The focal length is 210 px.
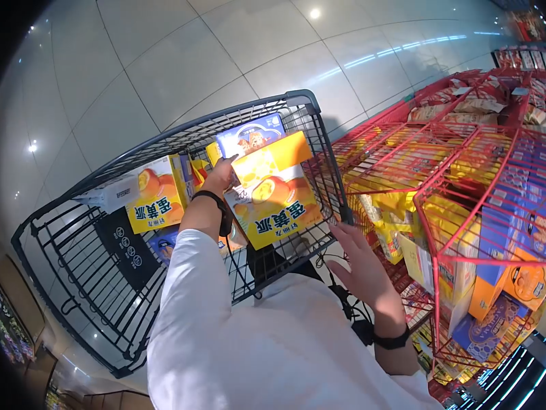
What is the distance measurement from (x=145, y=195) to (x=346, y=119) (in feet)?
4.10

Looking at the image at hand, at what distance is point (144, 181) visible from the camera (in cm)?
56.8

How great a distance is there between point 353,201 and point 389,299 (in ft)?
2.40

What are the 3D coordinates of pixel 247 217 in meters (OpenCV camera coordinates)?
(-0.075, 0.036, 0.617)

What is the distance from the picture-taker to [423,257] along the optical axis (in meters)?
0.29

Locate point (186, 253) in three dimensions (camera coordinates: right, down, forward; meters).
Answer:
(-0.137, 0.073, 0.302)

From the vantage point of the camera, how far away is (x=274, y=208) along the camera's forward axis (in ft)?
2.04

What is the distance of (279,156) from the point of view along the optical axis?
0.47 metres

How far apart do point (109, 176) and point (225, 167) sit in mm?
377

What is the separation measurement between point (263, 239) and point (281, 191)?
16.0cm

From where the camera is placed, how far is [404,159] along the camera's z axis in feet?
1.78

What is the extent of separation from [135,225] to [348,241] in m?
0.66

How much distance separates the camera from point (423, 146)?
54.2 cm

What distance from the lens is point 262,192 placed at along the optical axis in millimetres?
599

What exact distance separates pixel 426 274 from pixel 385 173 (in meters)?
0.34

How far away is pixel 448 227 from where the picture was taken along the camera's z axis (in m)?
0.31

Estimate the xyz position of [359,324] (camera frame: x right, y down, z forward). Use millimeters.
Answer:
(167, 237, 340)

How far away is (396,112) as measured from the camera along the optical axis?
43.60 inches
